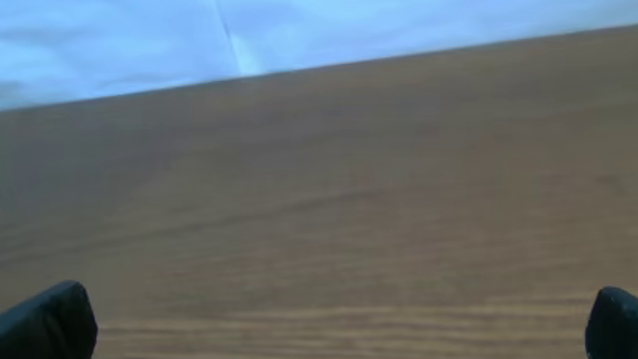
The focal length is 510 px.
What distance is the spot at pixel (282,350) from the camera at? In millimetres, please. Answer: ~331 millimetres
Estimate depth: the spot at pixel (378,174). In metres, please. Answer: ~0.456 metres
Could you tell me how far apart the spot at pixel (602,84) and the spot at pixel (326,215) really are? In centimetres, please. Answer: ~31.2 centimetres
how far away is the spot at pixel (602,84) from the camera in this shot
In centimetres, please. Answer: ~49.4 centimetres
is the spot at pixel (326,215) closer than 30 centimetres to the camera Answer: nope
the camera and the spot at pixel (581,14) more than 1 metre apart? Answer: nope
